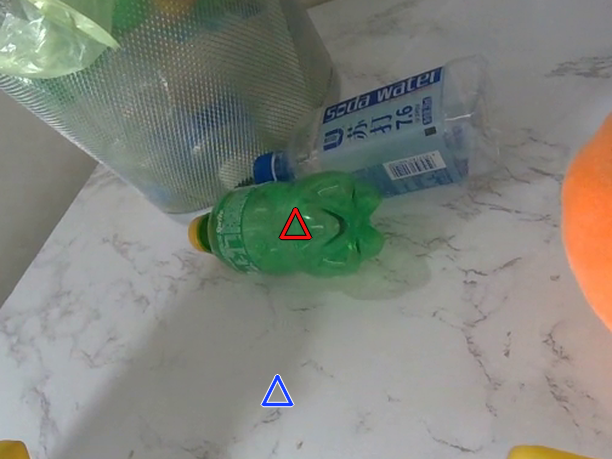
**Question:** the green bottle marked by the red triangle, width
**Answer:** 5.3cm

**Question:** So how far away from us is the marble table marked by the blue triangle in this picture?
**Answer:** 28.7cm

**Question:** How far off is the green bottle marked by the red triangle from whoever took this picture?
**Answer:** 26.9cm

